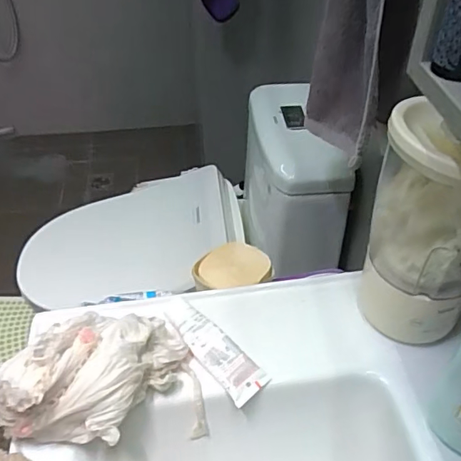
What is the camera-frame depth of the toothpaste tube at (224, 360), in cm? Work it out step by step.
Edges: (170, 301), (255, 394)
Physical size across the view ~ 13.5 cm
Apparent size = sqrt((255 - 170)**2 + (394 - 301)**2) = 126 px
Focal length ~ 500 px
Distance from the camera = focal length * physical size / apparent size = 500 * 13.5 / 126 = 53.6 cm
